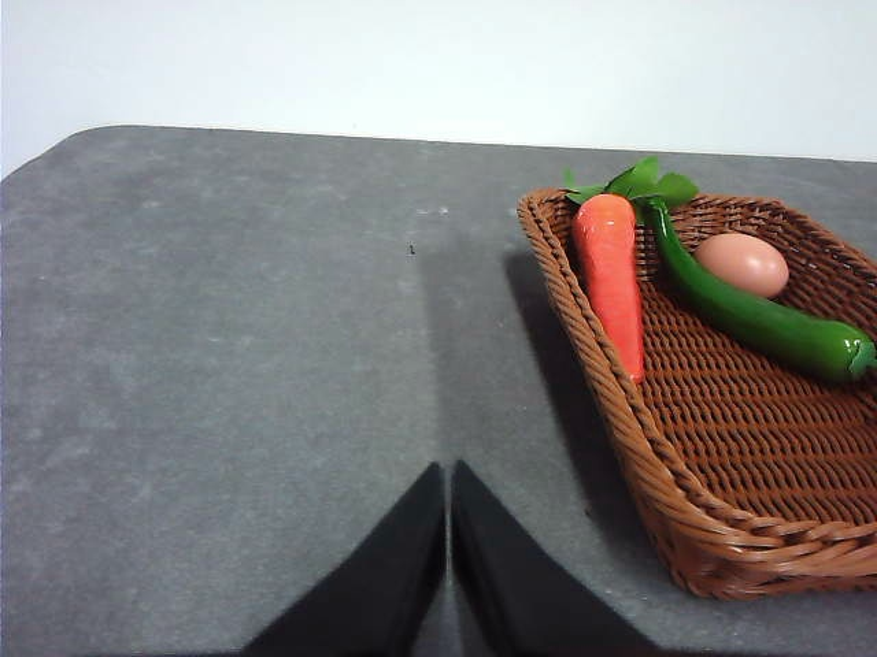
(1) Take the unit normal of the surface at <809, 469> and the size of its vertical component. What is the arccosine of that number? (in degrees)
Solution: 0°.
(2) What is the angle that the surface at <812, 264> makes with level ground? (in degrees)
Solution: 70°.
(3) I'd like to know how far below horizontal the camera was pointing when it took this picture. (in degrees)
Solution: 33°.
